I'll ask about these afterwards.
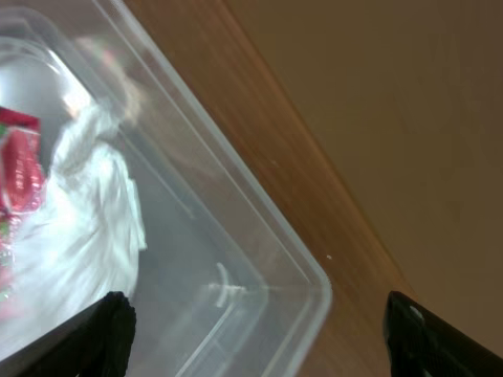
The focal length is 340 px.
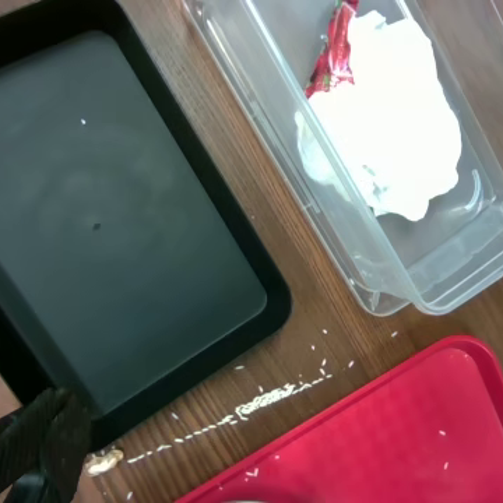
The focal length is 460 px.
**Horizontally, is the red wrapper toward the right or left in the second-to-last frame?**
left

